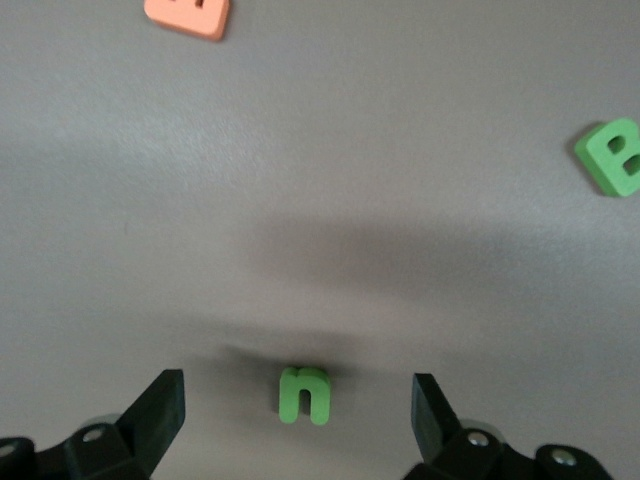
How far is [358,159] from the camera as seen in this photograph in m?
0.173

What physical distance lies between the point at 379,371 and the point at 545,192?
113 millimetres

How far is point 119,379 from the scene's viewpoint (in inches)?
7.34

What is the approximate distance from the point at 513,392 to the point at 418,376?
0.074m

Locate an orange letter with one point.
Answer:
(189,13)

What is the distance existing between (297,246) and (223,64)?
8.6 centimetres

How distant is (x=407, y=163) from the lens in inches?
6.82

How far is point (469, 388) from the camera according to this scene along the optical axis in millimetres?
186

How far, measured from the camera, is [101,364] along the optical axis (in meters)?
0.186

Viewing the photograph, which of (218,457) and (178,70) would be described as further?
(218,457)

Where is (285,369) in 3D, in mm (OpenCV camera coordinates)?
(-18, 59, 184)

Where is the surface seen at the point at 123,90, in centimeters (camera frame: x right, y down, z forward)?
(-8.8, -6.8, 17.0)

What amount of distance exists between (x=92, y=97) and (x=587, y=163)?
221mm

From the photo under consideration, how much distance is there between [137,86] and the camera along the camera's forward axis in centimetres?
17.0

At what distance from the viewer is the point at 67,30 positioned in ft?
0.547

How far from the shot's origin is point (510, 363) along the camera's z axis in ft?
0.606

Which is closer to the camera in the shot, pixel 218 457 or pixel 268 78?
pixel 268 78
